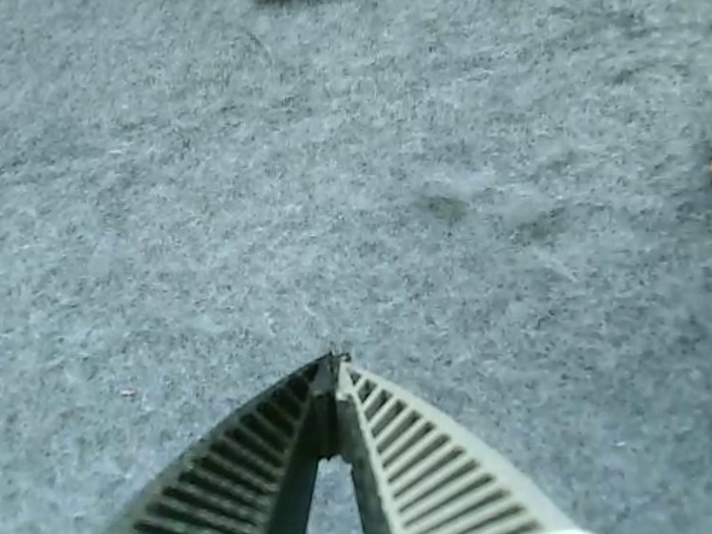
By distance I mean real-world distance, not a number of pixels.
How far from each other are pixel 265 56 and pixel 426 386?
0.111m

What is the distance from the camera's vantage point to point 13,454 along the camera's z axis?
0.584 feet

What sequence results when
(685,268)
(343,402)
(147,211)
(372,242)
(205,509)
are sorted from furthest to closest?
1. (147,211)
2. (372,242)
3. (685,268)
4. (343,402)
5. (205,509)

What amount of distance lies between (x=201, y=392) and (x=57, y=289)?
5.8 cm

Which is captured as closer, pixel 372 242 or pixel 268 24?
pixel 372 242

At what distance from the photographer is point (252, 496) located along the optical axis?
0.299ft

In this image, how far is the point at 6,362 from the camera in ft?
0.615

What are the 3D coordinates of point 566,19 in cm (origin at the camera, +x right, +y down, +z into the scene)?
(5.7, -6.7, 17.4)

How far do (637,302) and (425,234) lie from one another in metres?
0.053

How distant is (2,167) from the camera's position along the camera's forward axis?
210mm

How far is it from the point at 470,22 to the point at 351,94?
0.128 ft

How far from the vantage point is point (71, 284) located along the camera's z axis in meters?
0.190

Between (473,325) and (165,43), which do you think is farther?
(165,43)

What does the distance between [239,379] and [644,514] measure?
0.326 feet

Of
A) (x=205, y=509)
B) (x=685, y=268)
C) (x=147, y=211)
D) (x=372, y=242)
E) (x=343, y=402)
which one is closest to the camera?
(x=205, y=509)

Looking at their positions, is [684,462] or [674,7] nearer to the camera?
[684,462]

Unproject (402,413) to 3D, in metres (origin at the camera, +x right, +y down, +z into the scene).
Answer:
(0.008, 0.025, 0.109)

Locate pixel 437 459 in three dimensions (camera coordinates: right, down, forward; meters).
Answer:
(0.012, 0.029, 0.096)

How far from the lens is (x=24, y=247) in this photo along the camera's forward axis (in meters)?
0.199

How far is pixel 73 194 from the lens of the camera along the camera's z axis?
20.0 cm

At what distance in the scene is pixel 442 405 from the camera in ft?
0.498

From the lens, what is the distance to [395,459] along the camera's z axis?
0.321 ft

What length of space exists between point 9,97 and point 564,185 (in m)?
0.181
